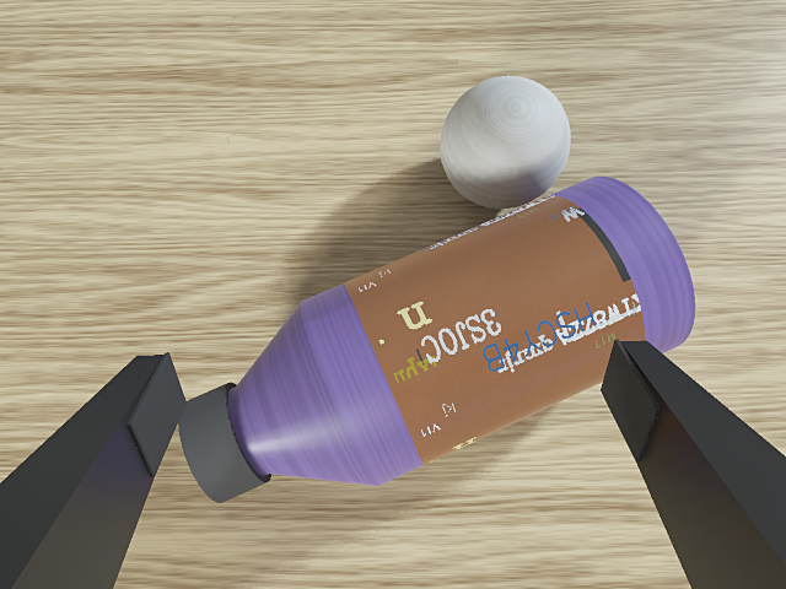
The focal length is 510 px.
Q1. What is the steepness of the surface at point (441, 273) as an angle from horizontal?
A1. Approximately 31°

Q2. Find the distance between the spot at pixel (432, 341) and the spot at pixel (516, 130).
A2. Approximately 7 cm

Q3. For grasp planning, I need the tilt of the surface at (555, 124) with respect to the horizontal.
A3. Approximately 38°

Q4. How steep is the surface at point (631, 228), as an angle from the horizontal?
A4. Approximately 10°

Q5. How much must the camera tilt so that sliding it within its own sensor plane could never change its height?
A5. Approximately 14°

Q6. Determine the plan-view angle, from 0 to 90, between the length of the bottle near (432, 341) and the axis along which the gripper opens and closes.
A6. Approximately 22°

